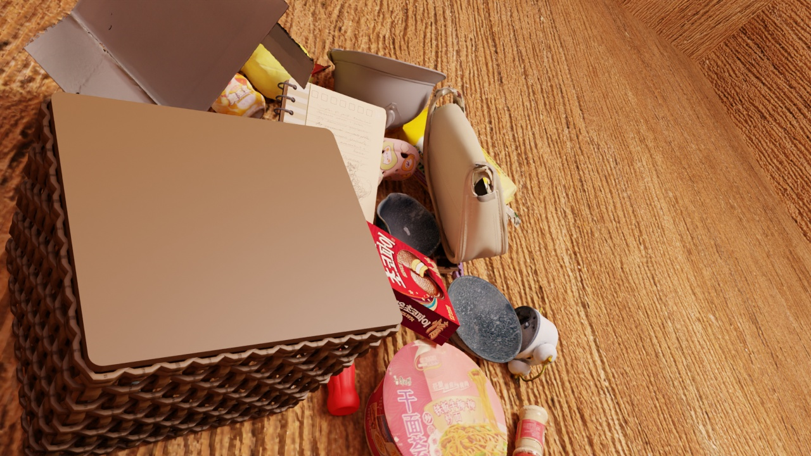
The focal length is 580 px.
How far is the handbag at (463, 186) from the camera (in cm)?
86.5
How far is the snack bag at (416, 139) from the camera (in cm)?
103.1
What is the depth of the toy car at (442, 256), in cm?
92.0
